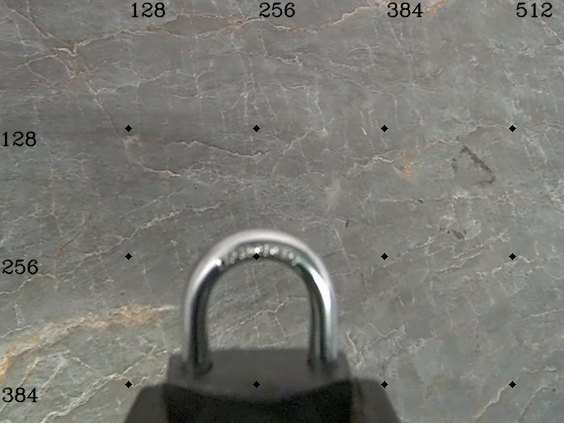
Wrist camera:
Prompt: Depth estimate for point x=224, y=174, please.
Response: 36.2 cm.

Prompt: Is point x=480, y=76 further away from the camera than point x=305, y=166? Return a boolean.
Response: True

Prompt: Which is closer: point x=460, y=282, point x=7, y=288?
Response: Point x=7, y=288.

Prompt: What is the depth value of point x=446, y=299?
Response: 43.2 cm.

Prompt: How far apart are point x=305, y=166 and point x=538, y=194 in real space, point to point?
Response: 24.9 cm.

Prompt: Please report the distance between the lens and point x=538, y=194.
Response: 50.6 cm.

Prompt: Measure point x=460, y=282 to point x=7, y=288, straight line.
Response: 33.2 cm.

